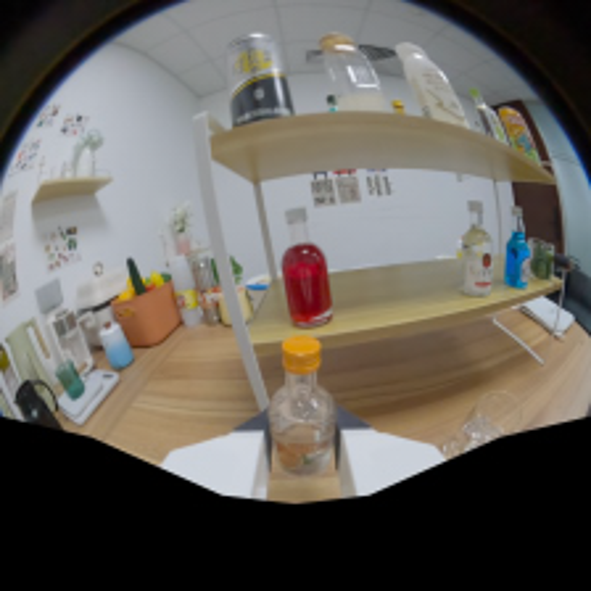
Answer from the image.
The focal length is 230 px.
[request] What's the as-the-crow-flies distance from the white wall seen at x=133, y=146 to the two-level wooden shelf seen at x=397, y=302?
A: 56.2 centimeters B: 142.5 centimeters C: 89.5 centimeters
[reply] B
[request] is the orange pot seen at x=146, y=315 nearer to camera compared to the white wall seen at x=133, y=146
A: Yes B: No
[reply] A
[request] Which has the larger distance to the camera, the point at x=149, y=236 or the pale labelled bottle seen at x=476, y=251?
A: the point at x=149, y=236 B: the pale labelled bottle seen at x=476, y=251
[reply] A
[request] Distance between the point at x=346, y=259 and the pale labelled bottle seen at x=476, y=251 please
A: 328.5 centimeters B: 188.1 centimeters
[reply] B
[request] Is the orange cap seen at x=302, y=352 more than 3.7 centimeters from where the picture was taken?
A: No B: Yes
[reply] B
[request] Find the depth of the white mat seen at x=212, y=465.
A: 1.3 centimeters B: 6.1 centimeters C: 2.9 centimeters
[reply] B
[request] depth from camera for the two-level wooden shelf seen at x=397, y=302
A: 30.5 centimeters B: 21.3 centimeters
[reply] B
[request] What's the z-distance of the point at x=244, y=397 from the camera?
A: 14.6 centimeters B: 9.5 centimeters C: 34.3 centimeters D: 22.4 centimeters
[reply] C
